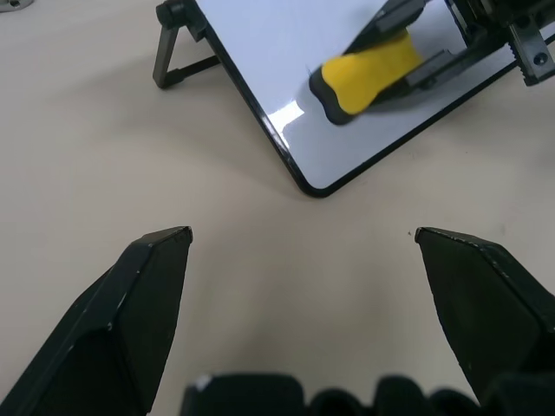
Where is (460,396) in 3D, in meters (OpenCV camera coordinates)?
(0.029, 0.030, 0.054)

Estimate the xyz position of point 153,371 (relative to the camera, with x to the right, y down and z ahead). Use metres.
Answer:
(-0.026, 0.034, 0.072)

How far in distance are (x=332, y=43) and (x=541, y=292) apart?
188 millimetres

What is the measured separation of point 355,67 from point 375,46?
1.9 centimetres

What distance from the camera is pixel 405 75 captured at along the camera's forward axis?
0.609 ft

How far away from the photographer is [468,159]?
0.692 ft

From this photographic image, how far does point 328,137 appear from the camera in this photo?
0.201 metres

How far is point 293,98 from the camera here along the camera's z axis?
19.8 centimetres

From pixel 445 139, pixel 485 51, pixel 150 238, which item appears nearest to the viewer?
pixel 150 238

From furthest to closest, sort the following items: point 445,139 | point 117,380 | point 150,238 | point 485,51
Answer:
1. point 445,139
2. point 485,51
3. point 150,238
4. point 117,380

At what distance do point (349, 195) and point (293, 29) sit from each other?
0.344 ft

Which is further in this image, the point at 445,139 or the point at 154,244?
the point at 445,139

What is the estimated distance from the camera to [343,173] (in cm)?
20.0

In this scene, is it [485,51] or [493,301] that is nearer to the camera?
[493,301]

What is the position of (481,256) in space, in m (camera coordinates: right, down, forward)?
(0.044, 0.010, 0.073)

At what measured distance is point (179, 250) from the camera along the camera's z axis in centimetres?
9.4

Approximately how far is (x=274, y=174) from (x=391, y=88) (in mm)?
82

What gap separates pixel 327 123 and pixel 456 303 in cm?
14.2

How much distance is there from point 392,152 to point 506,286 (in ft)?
0.525

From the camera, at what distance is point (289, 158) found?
7.62 inches

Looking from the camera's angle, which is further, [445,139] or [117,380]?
[445,139]

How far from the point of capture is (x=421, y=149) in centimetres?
21.6

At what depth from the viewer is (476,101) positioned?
239 millimetres
